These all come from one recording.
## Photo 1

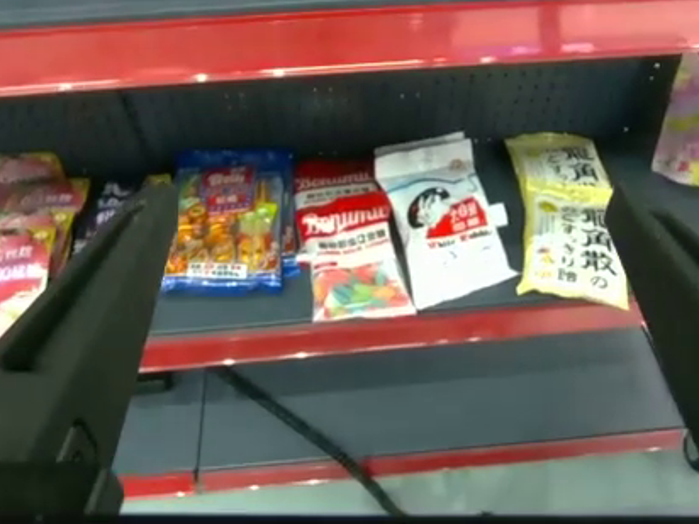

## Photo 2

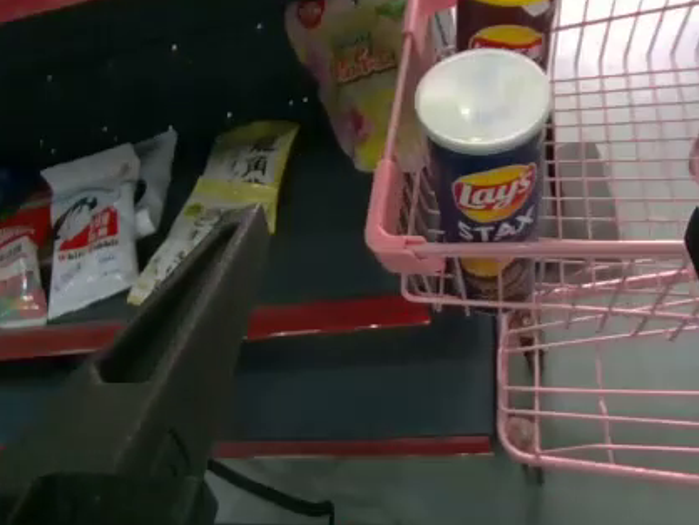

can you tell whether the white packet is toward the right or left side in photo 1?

right

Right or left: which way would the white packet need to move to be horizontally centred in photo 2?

right

